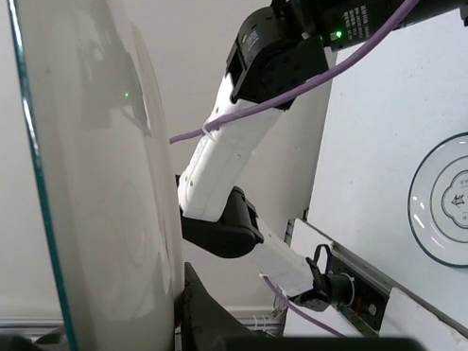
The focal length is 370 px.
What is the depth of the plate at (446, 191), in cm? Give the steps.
Real span ≈ 18.2 cm
Edges: (445, 140), (445, 265)
Span in the image = 265 − 140 = 125 px
Depth = focal length × real span ÷ span in the image = 370 × 18.2 ÷ 125 = 53.9 cm
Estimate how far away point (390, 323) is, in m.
0.628
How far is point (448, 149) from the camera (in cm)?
53.2
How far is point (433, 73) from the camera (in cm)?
56.6
